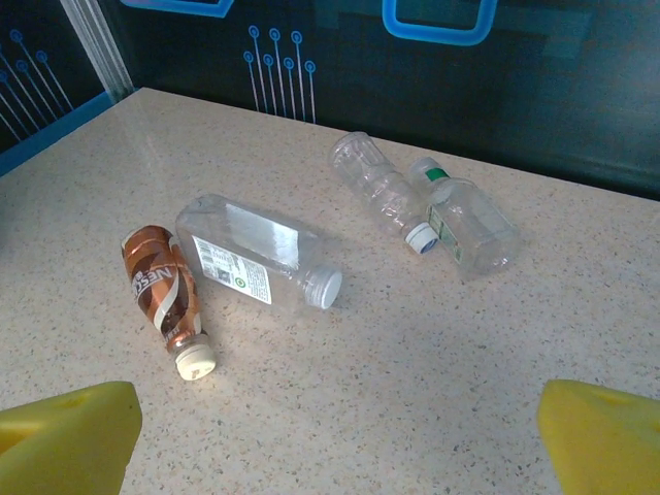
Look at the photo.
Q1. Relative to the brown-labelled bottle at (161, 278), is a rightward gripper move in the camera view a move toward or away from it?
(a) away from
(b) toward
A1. a

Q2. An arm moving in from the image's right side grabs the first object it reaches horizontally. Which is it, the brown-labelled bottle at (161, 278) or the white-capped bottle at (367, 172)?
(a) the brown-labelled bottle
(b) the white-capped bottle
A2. b

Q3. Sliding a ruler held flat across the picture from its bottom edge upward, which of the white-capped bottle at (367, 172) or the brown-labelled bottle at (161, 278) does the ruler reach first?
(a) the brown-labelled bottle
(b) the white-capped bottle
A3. a

